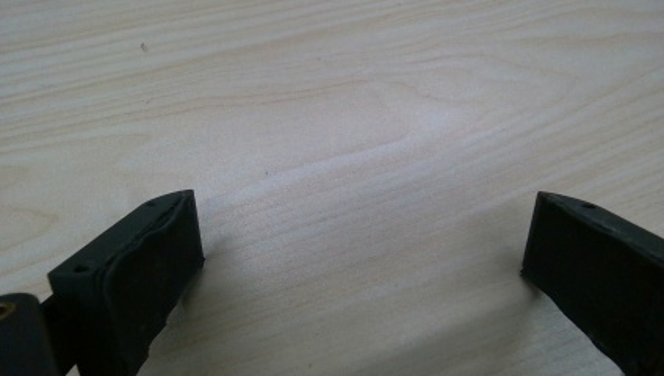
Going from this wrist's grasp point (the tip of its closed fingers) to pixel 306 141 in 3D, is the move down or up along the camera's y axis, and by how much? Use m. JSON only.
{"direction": "up", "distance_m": 0.024}

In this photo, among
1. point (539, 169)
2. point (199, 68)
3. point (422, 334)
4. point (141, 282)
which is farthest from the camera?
point (199, 68)

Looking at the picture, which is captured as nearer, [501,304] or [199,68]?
[501,304]

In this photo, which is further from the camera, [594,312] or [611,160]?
[611,160]

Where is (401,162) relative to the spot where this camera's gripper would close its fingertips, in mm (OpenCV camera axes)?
(14, -16, 1)

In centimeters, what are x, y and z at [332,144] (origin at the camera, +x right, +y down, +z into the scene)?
(0.0, -1.5, 11.8)

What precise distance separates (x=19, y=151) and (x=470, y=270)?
6.09 inches

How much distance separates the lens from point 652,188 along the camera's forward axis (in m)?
0.110

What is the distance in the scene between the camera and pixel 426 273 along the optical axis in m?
0.099

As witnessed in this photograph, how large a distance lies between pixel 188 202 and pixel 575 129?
0.130 metres

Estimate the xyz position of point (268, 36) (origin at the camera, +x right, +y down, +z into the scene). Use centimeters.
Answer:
(-2.6, -6.3, 14.1)

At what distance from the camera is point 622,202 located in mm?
108

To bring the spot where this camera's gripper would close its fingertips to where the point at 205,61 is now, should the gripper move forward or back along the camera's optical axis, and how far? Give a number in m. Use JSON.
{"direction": "forward", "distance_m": 0.021}

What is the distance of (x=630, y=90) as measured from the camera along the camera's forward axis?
0.418 feet

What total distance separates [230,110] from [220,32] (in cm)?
4.2

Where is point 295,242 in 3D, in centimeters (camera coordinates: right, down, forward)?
(-1.1, 1.6, 10.3)

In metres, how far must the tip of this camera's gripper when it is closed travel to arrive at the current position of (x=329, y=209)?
0.012

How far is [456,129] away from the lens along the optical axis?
0.395 feet

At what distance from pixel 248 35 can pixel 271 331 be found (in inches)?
4.53

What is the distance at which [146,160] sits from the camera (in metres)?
0.116

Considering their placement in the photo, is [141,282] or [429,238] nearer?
[141,282]

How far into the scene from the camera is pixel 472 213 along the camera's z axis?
10.7cm

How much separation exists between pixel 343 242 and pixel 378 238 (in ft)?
0.035

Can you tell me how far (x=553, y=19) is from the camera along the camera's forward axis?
14.4 centimetres

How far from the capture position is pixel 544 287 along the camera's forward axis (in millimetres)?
92

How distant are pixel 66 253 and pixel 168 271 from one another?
0.172 feet

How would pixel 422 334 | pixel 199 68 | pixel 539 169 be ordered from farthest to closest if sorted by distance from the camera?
pixel 199 68 → pixel 539 169 → pixel 422 334
